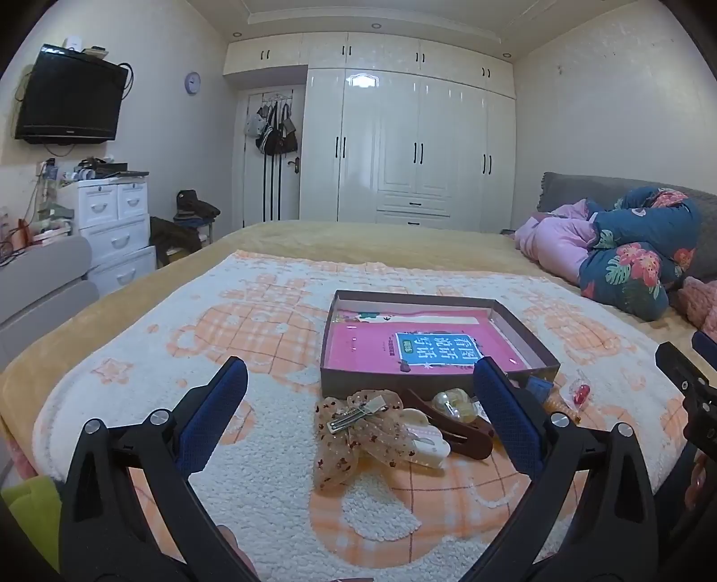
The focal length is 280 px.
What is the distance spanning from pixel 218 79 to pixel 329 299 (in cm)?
311.6

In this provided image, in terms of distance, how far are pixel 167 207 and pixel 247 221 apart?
57.06 inches

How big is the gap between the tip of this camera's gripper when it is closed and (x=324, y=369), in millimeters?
145

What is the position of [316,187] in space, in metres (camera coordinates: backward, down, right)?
(-2.651, -0.984, -0.420)

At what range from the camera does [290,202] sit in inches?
124.33

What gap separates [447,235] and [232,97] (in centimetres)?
301.0

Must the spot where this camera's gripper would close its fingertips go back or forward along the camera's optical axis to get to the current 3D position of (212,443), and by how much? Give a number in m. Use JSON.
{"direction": "back", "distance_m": 0.064}

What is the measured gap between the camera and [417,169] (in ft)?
8.56

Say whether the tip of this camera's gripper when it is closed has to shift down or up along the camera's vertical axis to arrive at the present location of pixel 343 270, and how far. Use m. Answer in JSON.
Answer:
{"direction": "up", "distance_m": 0.072}

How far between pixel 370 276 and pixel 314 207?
7.348ft

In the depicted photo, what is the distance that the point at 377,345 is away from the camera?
0.38 m

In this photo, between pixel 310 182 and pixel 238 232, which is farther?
pixel 310 182

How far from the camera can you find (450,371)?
326mm

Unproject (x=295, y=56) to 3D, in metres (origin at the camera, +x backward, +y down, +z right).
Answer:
(-2.130, -2.440, -0.672)

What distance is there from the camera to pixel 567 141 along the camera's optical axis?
5.398 feet

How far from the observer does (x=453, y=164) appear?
8.488 feet

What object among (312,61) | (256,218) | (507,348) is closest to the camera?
(507,348)

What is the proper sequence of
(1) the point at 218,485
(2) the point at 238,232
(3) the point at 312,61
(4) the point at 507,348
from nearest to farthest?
1. (1) the point at 218,485
2. (4) the point at 507,348
3. (2) the point at 238,232
4. (3) the point at 312,61

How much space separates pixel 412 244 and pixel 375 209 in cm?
169.1

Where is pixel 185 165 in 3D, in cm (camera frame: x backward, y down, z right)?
(-198.9, -108.8, -157.2)

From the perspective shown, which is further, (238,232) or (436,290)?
(238,232)

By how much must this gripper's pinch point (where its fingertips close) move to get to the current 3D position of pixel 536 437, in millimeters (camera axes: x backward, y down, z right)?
(75, 7, 49)

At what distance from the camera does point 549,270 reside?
2.991ft

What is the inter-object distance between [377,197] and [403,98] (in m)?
1.12

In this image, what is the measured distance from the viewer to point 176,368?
0.27m

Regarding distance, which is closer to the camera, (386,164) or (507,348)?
(507,348)

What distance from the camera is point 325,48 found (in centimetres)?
211.7
